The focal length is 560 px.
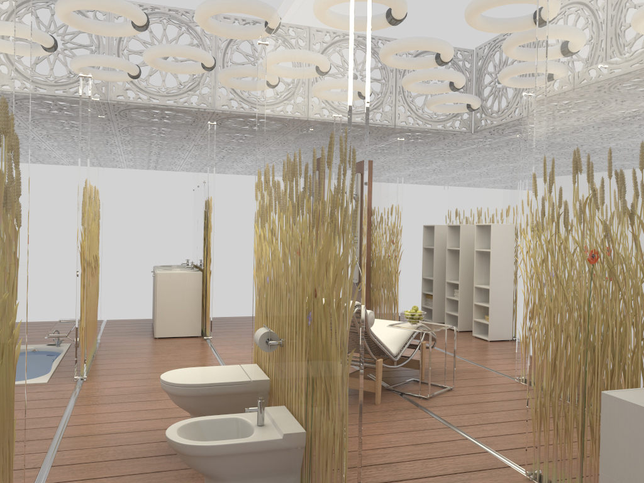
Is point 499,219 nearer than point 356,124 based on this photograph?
No

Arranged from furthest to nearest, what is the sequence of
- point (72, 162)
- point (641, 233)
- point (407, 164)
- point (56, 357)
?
point (72, 162) → point (407, 164) → point (56, 357) → point (641, 233)

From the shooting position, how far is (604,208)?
99.3 inches

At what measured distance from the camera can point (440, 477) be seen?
299 centimetres

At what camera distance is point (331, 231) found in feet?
7.46

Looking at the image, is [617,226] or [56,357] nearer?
[617,226]

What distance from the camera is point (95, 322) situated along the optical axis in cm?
563

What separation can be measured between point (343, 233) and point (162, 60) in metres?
4.53

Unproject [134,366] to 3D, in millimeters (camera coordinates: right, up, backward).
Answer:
(-1769, -1186, -5274)

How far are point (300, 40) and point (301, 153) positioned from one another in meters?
0.57

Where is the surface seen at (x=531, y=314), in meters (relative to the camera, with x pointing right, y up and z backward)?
(1.12, -0.39, -2.98)

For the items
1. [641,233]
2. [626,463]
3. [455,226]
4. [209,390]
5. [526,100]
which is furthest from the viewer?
[455,226]

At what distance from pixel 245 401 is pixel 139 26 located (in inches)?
128

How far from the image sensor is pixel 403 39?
5097 millimetres

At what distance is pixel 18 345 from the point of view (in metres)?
2.06

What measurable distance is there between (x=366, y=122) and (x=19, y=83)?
4.16ft

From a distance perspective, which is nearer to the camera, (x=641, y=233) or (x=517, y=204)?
(x=641, y=233)

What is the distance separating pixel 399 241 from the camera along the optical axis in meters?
7.44

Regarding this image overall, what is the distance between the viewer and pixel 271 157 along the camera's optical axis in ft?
11.0

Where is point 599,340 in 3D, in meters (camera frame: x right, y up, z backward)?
(1.26, -0.45, -2.54)

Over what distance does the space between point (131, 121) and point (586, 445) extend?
6919 millimetres

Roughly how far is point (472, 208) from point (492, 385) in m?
3.57

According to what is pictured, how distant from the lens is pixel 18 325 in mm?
2051
